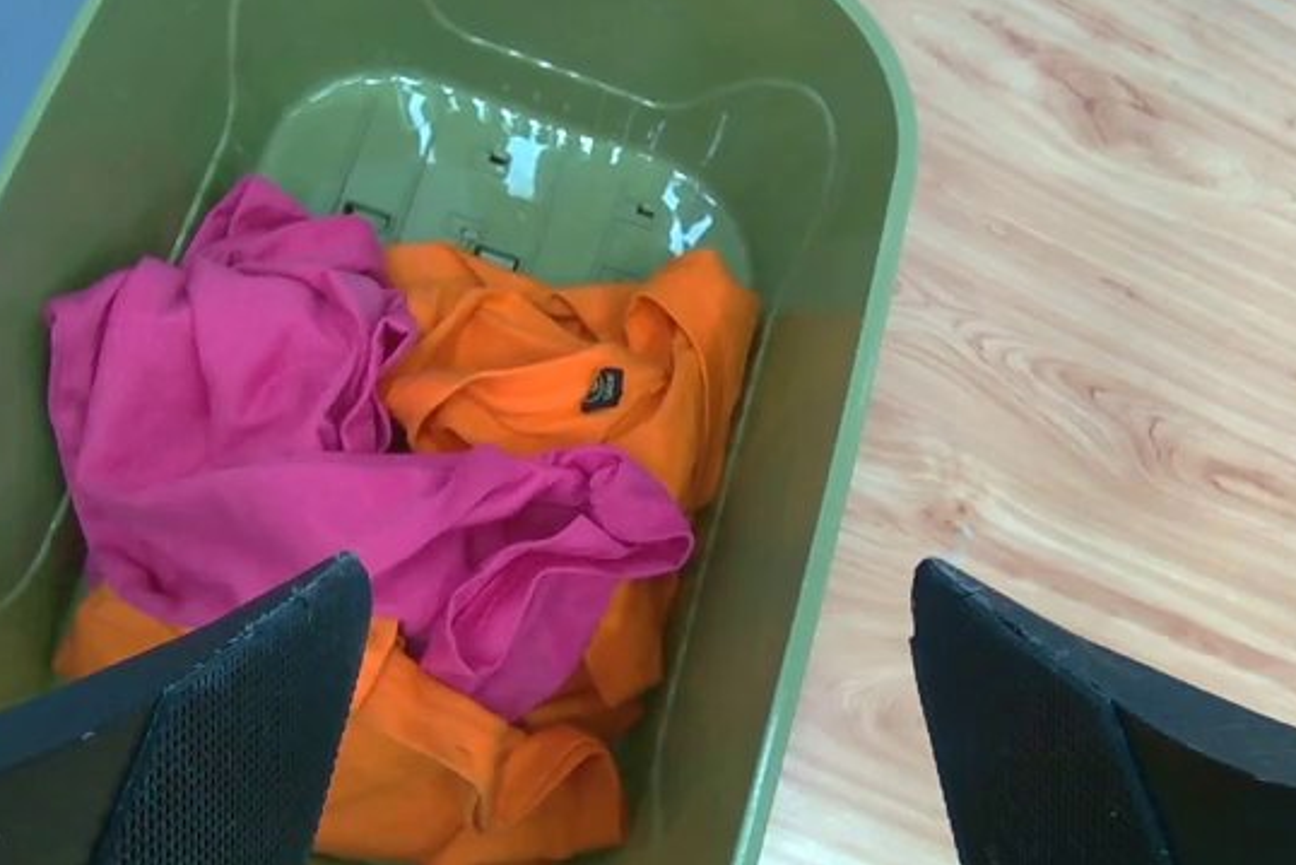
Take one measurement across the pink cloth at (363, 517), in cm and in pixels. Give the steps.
True size ≈ 22.0 cm
Opposite edges: (99, 283), (557, 688)
Apparent size = √((557 - 99)² + (688 - 283)²) = 611 px
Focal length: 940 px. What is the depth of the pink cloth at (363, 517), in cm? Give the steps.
Depth = focal length · true size / apparent size = 940 · 22.0 / 611 = 33.8 cm
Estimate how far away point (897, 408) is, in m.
0.50
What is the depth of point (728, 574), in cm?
36.7
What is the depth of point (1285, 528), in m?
0.53
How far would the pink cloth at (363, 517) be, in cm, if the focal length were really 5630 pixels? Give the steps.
Depth = focal length · true size / apparent size = 5630 · 22.0 / 611 = 202.7 cm
